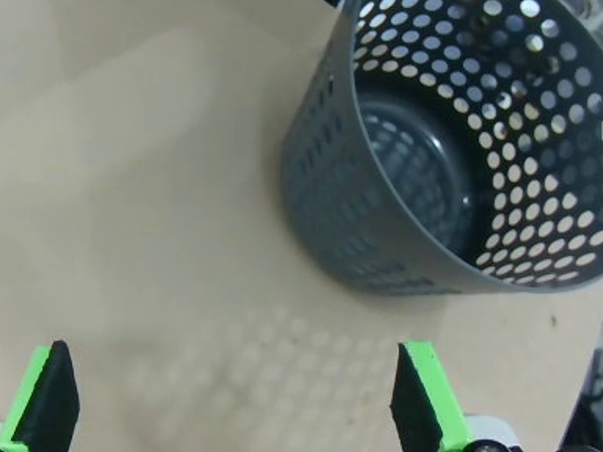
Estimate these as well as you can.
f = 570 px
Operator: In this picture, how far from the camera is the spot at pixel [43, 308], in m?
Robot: About 0.385 m from the camera.
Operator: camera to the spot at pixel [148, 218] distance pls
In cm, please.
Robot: It's roughly 42.7 cm from the lens.
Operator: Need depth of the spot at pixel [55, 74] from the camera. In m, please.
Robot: That's 0.430 m.
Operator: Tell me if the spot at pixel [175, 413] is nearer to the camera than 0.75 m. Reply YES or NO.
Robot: YES.
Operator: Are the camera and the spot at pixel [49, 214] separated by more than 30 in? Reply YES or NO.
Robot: NO.
